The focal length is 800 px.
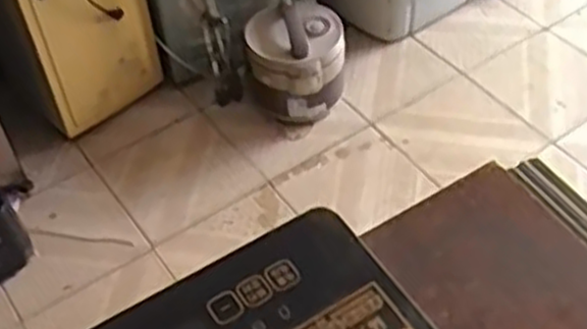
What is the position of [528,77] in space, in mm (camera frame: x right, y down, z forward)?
(575, -212, 1950)

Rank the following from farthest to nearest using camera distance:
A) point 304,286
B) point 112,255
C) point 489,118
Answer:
point 489,118 → point 112,255 → point 304,286

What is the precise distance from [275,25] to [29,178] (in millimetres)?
615

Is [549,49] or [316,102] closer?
[316,102]

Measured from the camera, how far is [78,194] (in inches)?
65.98

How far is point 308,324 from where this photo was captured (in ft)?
1.897

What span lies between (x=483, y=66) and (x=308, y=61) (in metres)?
0.515

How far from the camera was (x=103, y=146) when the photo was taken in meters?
1.743

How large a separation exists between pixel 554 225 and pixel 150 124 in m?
1.209

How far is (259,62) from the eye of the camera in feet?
5.631

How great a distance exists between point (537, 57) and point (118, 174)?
3.482ft

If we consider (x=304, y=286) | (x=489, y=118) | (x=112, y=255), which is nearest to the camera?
(x=304, y=286)

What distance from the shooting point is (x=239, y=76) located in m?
1.813

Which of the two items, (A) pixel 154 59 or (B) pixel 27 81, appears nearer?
(A) pixel 154 59

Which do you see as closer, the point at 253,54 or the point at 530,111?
the point at 253,54

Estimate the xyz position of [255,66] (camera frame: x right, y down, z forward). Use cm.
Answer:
(-8.2, -21.1, 172.0)

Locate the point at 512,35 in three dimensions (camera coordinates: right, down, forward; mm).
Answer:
(555, -329, 2021)

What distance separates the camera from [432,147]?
71.54 inches

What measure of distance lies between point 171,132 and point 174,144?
0.090ft

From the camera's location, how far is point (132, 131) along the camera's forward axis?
5.815 feet

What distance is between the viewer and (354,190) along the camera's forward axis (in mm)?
1732

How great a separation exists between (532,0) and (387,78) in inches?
19.83

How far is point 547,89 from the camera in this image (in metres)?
1.938
